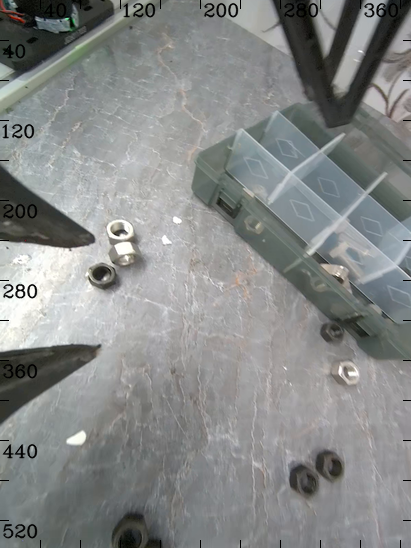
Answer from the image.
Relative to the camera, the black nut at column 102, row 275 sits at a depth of 8.8 inches.
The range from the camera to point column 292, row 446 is 7.9 inches.
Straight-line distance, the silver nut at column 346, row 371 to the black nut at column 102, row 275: 10.2 inches.
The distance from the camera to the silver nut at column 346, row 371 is 9.6 inches.
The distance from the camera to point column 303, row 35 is 4.9 inches.
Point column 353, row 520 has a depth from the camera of 7.3 inches.
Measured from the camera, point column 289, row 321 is 10.0 inches away.
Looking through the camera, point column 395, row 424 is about 9.2 inches away.
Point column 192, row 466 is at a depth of 7.0 inches.
